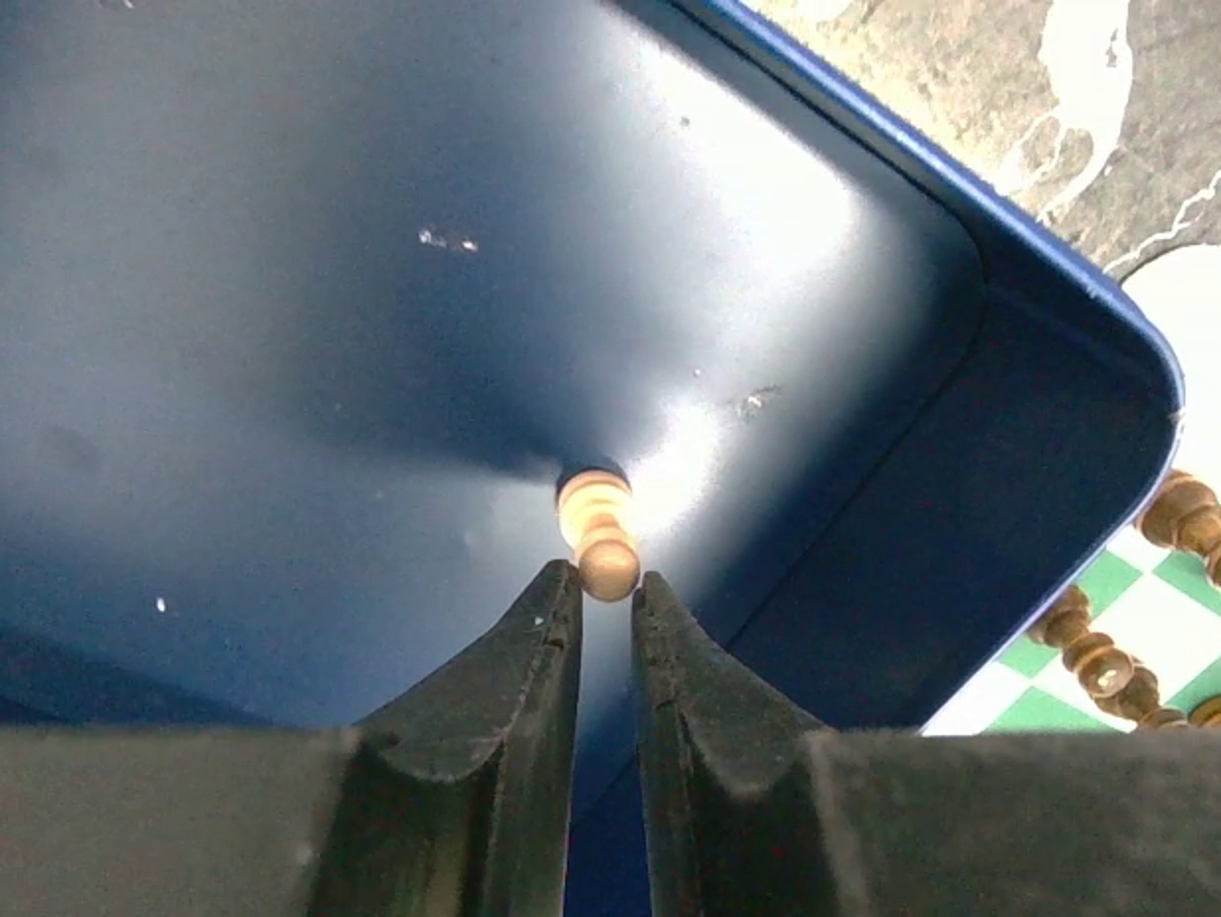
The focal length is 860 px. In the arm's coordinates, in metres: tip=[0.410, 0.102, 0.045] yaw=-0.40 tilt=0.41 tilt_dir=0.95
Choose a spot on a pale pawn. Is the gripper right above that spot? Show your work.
Pale pawn: pixel (597, 530)
Spot straight below the gripper: (603, 584)
Offset right in the image ≈ -0.001 m
Offset up in the image ≈ 0.007 m
Image right, in the arm's axes = (cos(yaw), sin(yaw)) = (cos(-0.40), sin(-0.40)) = (0.921, -0.389)
Image up, in the arm's axes = (-sin(yaw), cos(yaw)) = (0.389, 0.921)
Move = offset right × image right + offset up × image up = -0.001 × (0.921, -0.389) + 0.007 × (0.389, 0.921) = (0.002, 0.007) m
Target = tip + move = (0.410, 0.102) + (0.002, 0.007) = (0.412, 0.109) m
Distance to move = √(0.002² + 0.007²) = 0.007 m
Lined up (within 0.02 m)? 0.007 < 0.02, so yes
